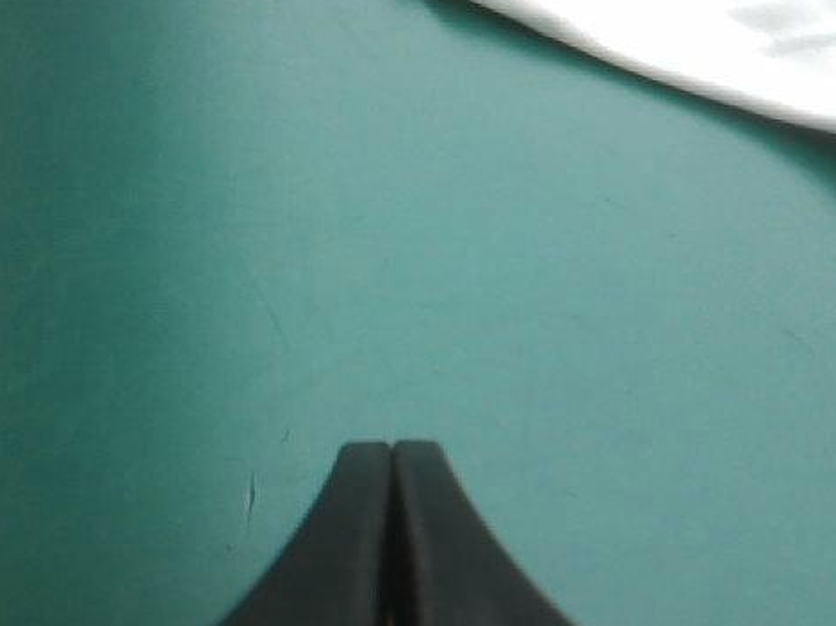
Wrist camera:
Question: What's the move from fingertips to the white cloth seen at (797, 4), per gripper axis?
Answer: right 137 mm, up 50 mm, forward 208 mm

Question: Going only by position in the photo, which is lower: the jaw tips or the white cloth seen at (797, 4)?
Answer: the jaw tips

